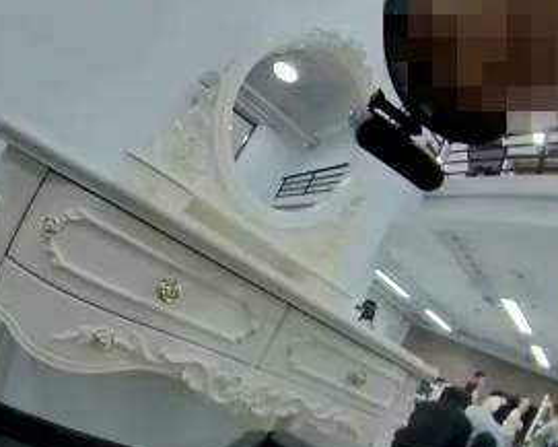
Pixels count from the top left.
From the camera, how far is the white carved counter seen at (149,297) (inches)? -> About 14.3 in
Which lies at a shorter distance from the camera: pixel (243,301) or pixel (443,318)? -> Pixel (243,301)
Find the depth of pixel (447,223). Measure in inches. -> About 123.7 in
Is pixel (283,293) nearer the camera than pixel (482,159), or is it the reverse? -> Pixel (283,293)
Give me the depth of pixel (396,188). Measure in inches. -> About 45.3 in
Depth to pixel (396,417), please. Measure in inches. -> About 24.5 in
